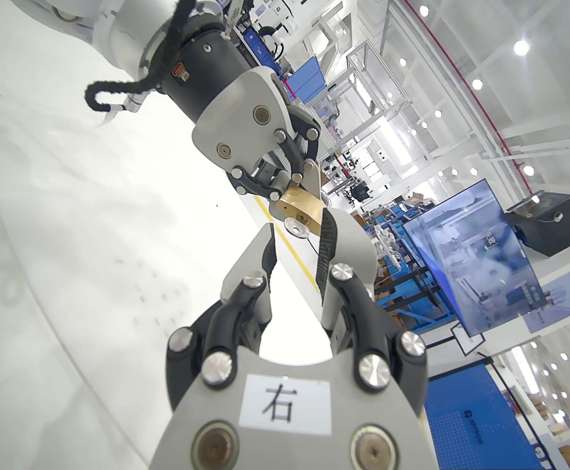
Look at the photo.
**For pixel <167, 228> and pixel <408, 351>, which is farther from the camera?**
Pixel <167, 228> is farther.

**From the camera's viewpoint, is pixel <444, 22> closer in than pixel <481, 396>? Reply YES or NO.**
NO

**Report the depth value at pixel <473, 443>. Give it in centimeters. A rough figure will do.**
Depth: 168 cm.

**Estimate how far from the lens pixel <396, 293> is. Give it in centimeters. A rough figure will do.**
Approximately 226 cm.

